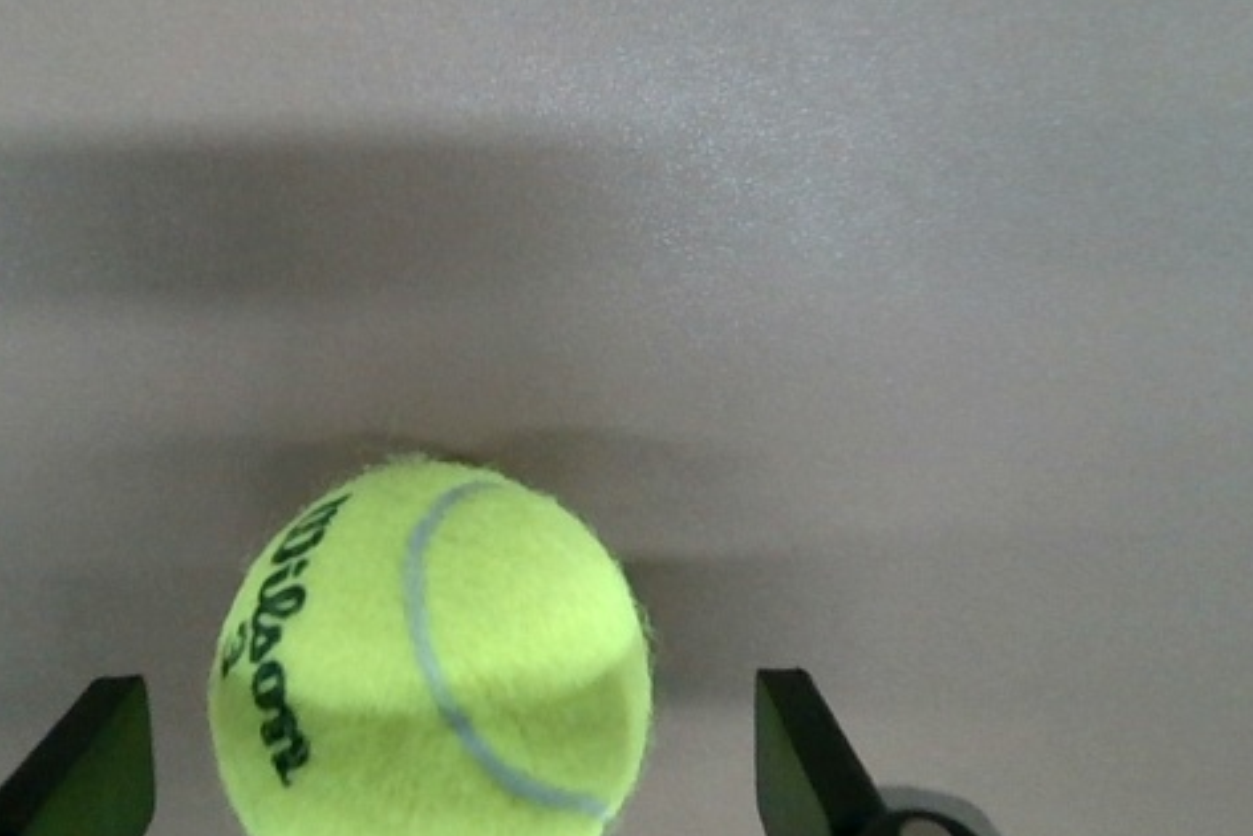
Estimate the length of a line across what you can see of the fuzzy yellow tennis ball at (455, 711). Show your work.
Real size ~ 6.4 cm
Endpoints: (234, 601), (626, 797)
Size in the image = sqrt((626 - 234)**2 + (797 - 601)**2) = 438 px
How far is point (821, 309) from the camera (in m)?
0.185
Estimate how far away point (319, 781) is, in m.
0.135
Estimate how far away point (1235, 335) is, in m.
0.188
